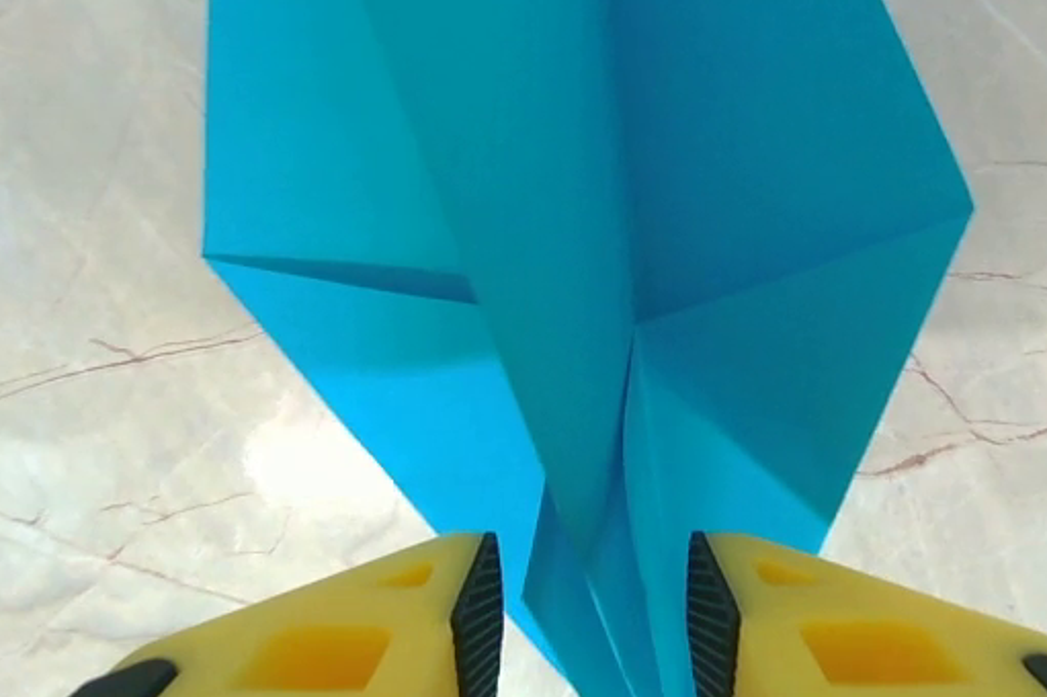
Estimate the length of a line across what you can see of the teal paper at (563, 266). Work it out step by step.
Real size ≈ 10.9 cm
Opposite edges: (216, 266), (945, 266)
Size in pixels = 945 − 216 = 729 px
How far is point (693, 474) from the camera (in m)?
0.126
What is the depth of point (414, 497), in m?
0.133
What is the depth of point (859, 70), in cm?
10.8
